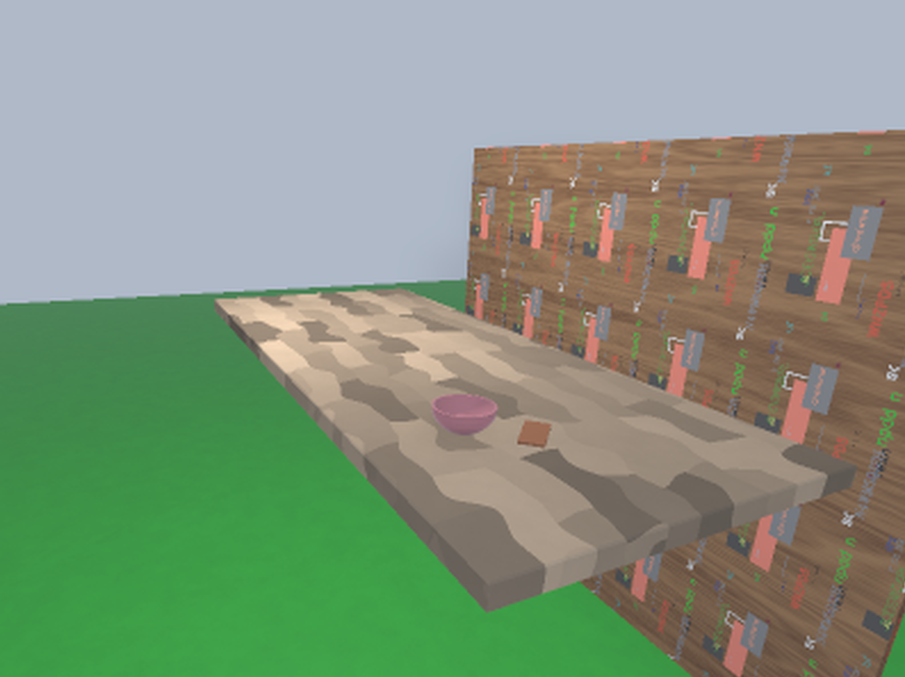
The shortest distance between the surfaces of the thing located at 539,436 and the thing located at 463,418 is 3.5 cm.
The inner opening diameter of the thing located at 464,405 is 7.7 cm.
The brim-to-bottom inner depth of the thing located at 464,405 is 2.3 cm.
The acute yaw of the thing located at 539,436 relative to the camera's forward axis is 13 deg.
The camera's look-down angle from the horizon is 14 deg.
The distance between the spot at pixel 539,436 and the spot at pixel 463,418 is 9.9 cm.
